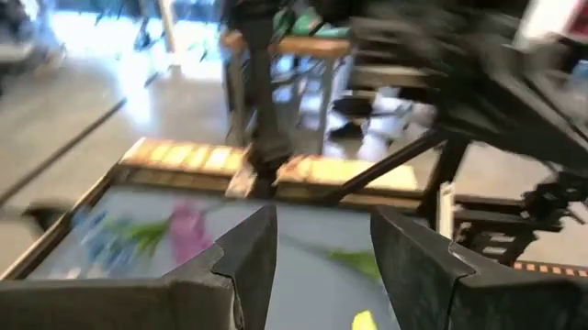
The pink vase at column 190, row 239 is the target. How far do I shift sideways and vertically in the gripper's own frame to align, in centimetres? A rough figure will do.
Left: 19 centimetres, down: 23 centimetres
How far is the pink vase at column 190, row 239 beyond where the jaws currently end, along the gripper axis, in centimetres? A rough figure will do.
33 centimetres
